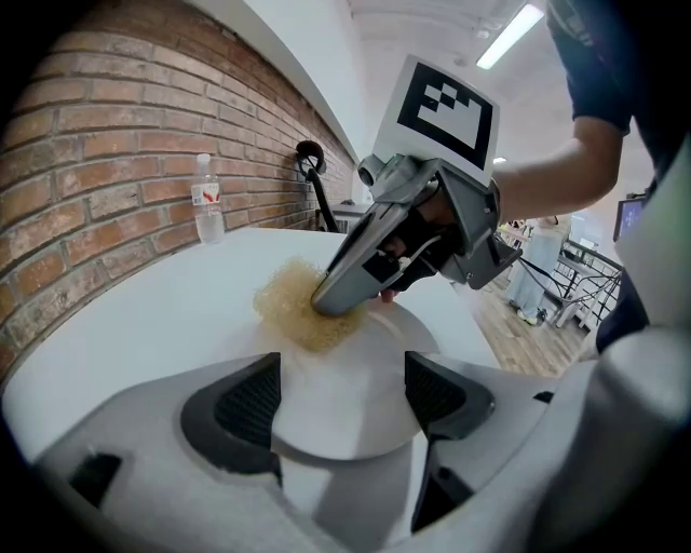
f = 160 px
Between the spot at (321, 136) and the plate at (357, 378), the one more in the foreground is the plate at (357, 378).
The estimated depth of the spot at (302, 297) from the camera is 0.141 m.
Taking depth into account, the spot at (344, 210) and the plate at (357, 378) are 1.356 m apart.
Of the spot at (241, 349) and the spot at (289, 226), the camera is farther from the spot at (289, 226).
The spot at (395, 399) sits 0.094 m from the camera.
